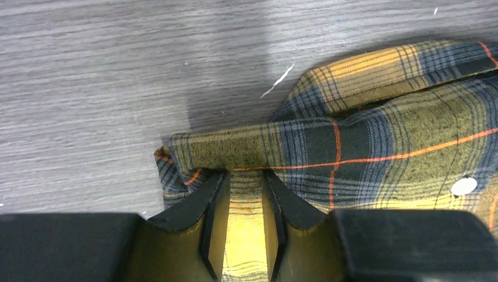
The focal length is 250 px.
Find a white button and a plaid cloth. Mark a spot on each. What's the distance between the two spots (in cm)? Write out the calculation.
White button: at (464, 186), depth ≈ 13.8 cm
Plaid cloth: at (381, 131), depth ≈ 11.9 cm
Gap in the image plane ≈ 6.3 cm
Depth gap = 13.8 − 11.9 = 1.9 cm
Total distance = √(gap in the image plane² + depth gap²) = √(6.3² + 1.9²) = 6.6 cm
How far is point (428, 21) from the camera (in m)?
0.135
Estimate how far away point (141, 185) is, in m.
0.166
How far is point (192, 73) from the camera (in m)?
0.135
